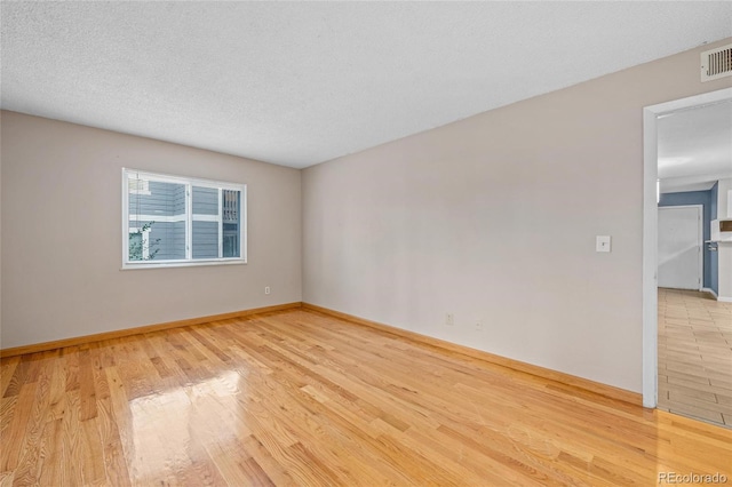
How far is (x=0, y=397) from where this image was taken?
223cm

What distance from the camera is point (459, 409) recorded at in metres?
2.08

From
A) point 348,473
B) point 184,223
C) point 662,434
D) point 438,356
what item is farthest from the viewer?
point 184,223

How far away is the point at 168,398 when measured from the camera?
7.32 feet

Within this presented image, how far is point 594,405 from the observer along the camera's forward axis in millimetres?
2146

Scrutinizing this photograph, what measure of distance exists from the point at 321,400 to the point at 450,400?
0.92 meters

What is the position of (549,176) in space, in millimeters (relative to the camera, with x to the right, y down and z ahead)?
(1562, -569, 2607)

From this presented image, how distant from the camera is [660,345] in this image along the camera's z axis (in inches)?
129

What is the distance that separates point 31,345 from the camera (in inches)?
124

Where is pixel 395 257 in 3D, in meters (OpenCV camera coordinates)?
(0.37, 0.18, 3.90)

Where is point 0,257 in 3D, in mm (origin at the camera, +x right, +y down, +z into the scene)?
(-3590, 140, 3010)

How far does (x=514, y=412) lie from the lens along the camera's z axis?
6.74 feet

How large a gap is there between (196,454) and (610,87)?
12.0 feet

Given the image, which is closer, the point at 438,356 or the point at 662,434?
the point at 662,434

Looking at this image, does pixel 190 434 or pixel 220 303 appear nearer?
pixel 190 434

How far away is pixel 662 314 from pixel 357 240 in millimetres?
4723

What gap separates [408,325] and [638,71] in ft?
10.0

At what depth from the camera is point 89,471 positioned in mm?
1507

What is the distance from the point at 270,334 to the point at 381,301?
4.78ft

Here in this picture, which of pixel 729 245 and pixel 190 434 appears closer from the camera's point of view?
pixel 190 434

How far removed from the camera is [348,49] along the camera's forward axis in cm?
206

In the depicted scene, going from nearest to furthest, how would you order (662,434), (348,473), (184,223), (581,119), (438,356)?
(348,473)
(662,434)
(581,119)
(438,356)
(184,223)

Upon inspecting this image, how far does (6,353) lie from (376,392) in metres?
3.68
